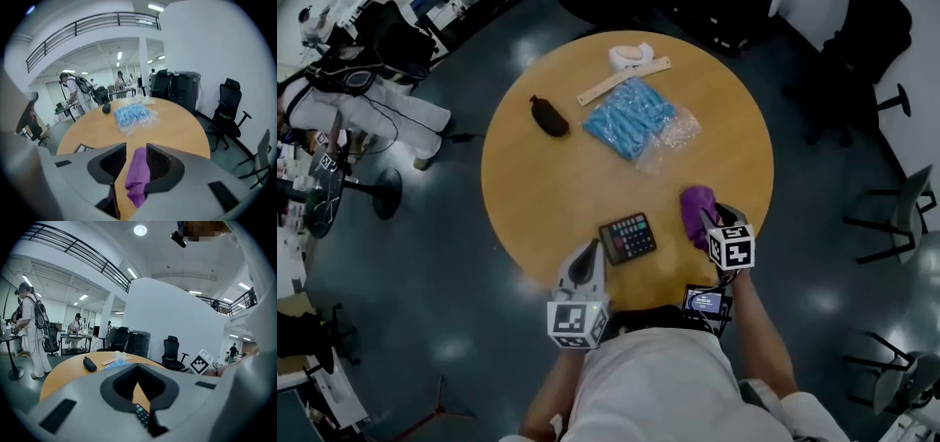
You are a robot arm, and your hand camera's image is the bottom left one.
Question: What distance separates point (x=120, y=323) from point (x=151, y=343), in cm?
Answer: ~393 centimeters.

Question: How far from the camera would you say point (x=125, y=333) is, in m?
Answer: ~1.75 meters.

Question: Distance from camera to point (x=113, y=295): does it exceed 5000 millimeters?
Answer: No.

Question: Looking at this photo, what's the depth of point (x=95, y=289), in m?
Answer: ~2.34 meters.

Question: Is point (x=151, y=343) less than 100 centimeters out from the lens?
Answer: No.

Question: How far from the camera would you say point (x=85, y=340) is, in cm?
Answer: ~208 centimeters.

